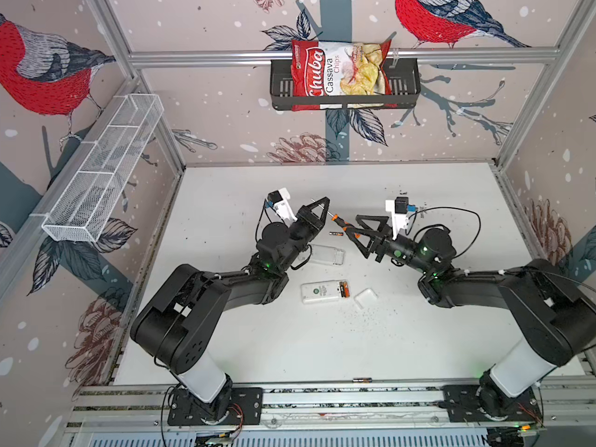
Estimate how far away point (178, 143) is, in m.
1.207
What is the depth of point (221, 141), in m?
1.204
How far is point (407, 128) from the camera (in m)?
1.178
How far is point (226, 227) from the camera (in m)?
1.060
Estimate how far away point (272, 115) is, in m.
1.132
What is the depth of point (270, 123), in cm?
115.2
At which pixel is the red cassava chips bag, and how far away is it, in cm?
(318, 69), 88.3 cm
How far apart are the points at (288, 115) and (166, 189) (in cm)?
51.9
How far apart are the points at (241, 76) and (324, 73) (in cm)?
28.7
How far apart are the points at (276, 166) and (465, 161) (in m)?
0.709
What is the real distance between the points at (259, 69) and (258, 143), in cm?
28.5
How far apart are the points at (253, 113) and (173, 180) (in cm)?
41.4
